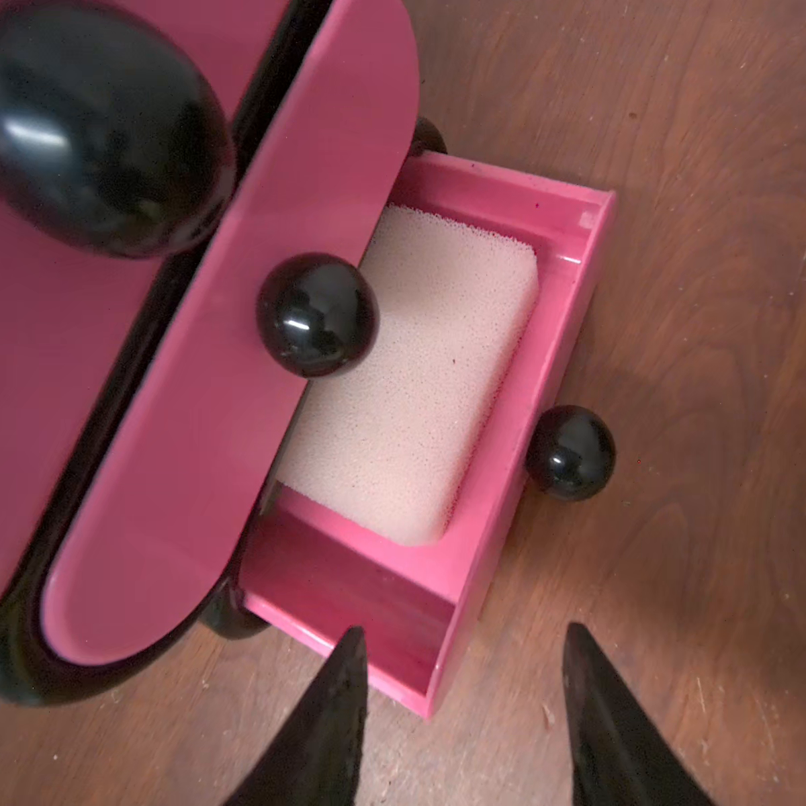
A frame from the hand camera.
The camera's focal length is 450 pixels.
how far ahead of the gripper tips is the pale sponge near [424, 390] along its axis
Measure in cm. around 8.5cm
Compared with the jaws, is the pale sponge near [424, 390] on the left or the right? left
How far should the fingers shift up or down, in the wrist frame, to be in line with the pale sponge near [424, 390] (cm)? up: 1.6cm
